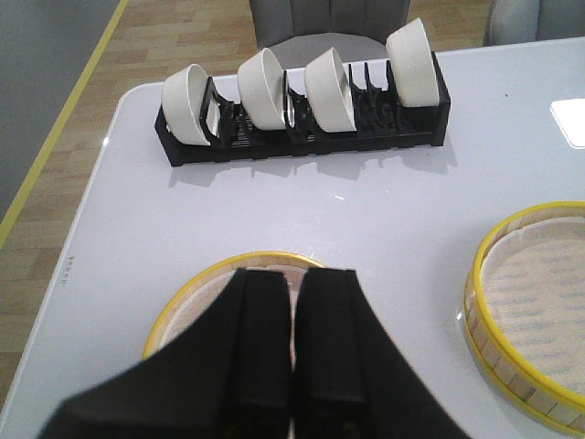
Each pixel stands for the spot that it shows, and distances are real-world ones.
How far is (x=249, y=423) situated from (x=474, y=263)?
16.37 inches

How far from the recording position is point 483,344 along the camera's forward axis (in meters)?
0.422

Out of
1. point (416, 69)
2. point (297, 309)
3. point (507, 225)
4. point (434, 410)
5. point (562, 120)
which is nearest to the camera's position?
point (434, 410)

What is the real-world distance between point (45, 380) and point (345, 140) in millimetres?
469

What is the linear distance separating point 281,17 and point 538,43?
0.841 metres

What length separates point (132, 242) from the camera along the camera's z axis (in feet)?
1.951

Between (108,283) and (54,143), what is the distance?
184.7 centimetres

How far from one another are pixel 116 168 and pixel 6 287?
1.271 meters

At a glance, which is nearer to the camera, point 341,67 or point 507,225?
point 507,225

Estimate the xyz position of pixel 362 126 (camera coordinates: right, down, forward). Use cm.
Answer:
(10.0, -10.5, 65.1)

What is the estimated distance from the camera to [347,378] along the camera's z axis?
76mm

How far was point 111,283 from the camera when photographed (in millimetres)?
555

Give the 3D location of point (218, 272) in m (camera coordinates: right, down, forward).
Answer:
(-0.080, 0.078, 0.482)

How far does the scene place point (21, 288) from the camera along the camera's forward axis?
5.335 ft

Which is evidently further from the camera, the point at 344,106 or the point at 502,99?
the point at 502,99

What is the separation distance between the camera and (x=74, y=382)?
1.574ft

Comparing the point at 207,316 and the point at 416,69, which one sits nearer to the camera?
the point at 207,316

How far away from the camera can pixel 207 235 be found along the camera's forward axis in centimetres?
58.9

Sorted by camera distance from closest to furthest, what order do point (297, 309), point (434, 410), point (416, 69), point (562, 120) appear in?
point (434, 410) < point (297, 309) < point (416, 69) < point (562, 120)

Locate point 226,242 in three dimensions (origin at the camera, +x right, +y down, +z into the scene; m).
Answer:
(-0.087, 0.056, 0.578)

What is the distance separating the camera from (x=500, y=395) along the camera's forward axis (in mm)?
424

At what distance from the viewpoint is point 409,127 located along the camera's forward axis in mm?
640

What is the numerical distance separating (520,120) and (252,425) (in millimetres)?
696
